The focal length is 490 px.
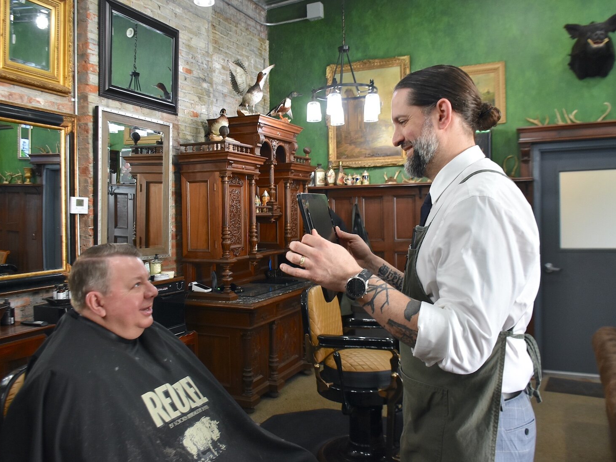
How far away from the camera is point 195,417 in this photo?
193 cm

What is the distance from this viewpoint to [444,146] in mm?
1348

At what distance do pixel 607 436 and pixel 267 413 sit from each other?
8.49 feet

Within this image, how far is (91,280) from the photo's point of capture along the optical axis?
1.85 m

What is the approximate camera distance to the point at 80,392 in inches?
64.9

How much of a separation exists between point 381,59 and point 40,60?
377cm

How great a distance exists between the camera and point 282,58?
20.6ft

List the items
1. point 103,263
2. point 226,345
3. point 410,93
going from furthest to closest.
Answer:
1. point 226,345
2. point 103,263
3. point 410,93

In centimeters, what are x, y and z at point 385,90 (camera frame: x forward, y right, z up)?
(575, 91, 165)

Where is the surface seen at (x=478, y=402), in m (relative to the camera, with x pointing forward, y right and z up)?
(1.18, 0.41, -0.42)

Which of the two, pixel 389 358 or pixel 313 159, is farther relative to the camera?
pixel 313 159

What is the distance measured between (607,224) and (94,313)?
493cm

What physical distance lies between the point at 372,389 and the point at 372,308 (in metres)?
2.00

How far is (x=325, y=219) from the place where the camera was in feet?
5.31

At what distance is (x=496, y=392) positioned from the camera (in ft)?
3.87

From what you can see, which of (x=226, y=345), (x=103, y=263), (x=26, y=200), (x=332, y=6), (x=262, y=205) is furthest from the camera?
(x=332, y=6)

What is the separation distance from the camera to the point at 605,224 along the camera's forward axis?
4.93 meters

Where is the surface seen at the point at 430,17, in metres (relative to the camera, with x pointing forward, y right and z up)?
(5.55, 1.39, 2.43)

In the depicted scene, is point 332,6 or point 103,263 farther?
point 332,6

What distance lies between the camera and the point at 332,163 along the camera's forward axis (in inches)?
237

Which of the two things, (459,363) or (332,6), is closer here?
(459,363)

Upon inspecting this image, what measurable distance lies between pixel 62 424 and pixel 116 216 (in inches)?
94.2

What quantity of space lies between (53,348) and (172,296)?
6.75 ft
